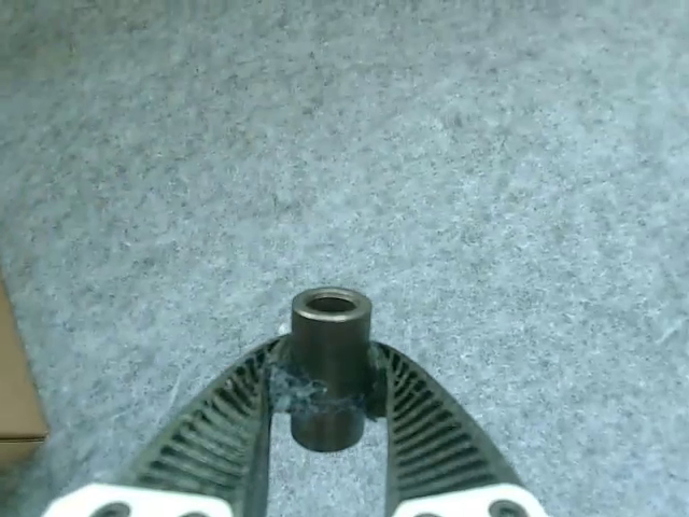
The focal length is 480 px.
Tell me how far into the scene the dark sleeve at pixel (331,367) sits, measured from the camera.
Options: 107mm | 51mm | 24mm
107mm

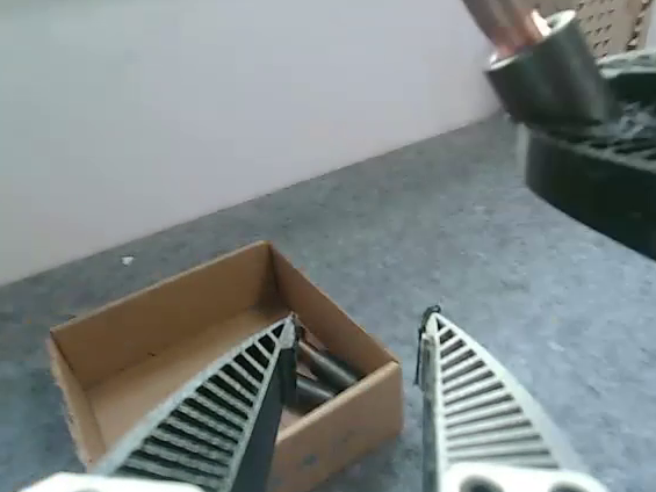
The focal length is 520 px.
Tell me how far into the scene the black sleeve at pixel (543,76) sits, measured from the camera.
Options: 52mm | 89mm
89mm

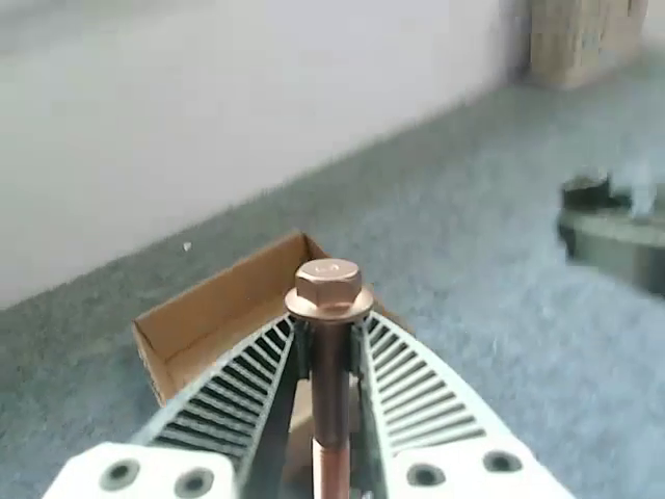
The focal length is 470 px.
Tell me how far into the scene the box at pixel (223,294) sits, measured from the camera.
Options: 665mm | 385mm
385mm

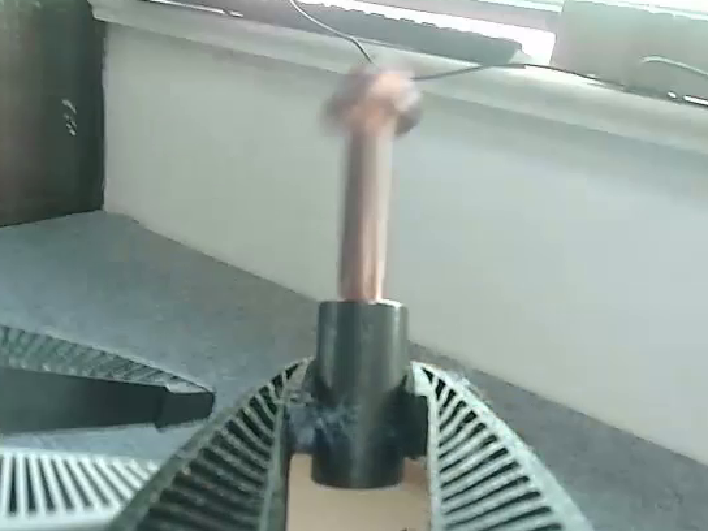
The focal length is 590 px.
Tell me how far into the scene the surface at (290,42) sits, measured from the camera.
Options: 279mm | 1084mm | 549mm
549mm

